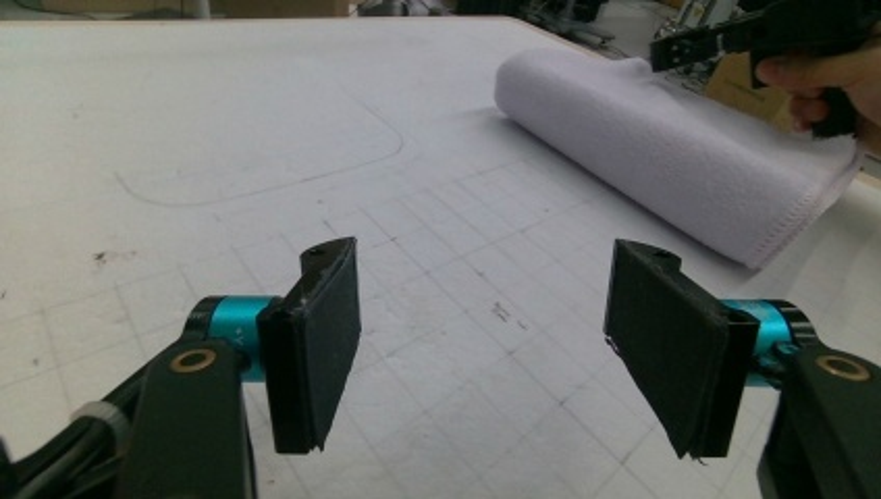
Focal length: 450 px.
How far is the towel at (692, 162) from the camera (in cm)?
24.6
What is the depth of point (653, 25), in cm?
389.8
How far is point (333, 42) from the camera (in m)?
0.376
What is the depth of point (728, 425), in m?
0.070
